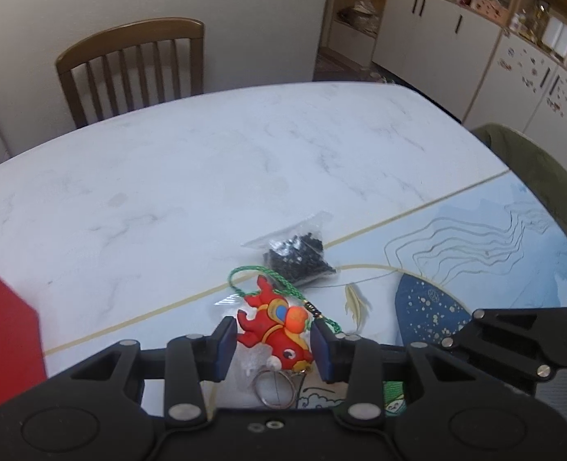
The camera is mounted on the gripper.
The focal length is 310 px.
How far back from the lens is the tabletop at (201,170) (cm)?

approximately 30.3 cm

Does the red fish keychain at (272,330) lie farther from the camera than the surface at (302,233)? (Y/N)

N

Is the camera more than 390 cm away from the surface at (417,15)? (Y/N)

N

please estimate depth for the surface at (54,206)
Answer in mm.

approximately 255 mm

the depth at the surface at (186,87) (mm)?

approximately 894 mm

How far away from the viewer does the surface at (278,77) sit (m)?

approximately 1.161 m

